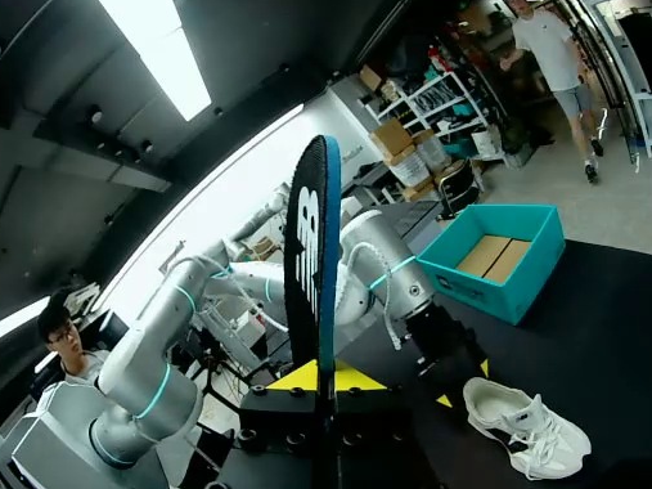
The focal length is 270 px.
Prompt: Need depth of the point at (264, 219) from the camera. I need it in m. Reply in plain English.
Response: The range from the camera to the point at (264, 219) is 1.68 m.

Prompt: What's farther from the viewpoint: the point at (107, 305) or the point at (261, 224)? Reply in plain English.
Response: Between the point at (107, 305) and the point at (261, 224), the more distant from the lens is the point at (107, 305).

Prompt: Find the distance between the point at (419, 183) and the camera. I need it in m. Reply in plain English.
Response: The point at (419, 183) sits 2.79 m from the camera.

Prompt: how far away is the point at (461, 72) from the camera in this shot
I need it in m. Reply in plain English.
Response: The depth of the point at (461, 72) is 2.45 m.

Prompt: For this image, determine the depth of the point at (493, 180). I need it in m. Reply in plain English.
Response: Relative to the camera, the point at (493, 180) sits at a depth of 2.84 m.

